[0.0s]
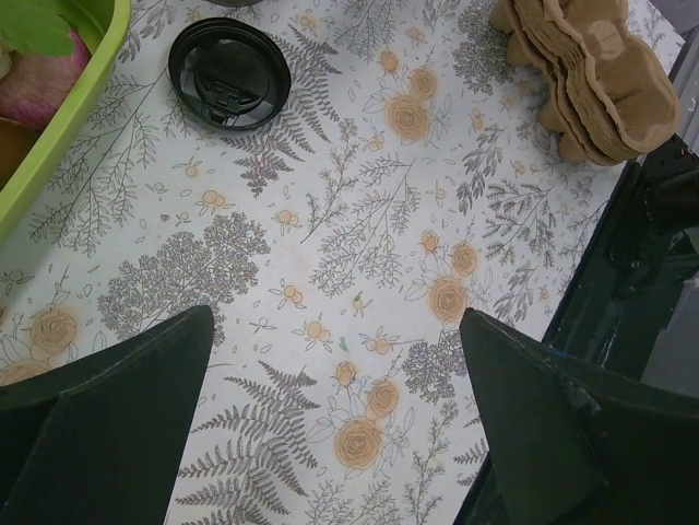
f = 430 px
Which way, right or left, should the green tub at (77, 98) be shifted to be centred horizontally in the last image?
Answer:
right
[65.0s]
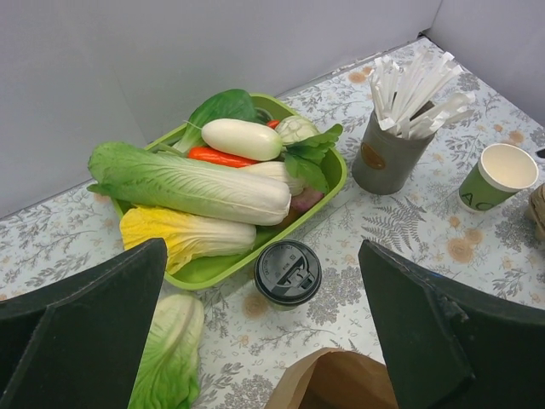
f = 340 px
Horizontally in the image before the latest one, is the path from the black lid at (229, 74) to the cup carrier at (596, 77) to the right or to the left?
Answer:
right
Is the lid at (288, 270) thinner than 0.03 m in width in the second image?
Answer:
no
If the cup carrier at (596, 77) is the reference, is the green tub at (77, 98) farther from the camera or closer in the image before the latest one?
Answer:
closer
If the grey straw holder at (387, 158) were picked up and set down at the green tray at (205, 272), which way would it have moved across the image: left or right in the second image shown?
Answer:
left
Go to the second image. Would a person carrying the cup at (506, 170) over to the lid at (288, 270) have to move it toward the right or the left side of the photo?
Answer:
left
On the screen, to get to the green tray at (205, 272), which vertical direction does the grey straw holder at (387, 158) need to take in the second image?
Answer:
down
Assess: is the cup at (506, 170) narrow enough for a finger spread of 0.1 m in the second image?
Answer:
yes
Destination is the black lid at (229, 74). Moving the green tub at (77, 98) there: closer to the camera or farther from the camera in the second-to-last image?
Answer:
farther
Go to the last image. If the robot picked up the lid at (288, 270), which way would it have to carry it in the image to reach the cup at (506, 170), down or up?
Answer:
up
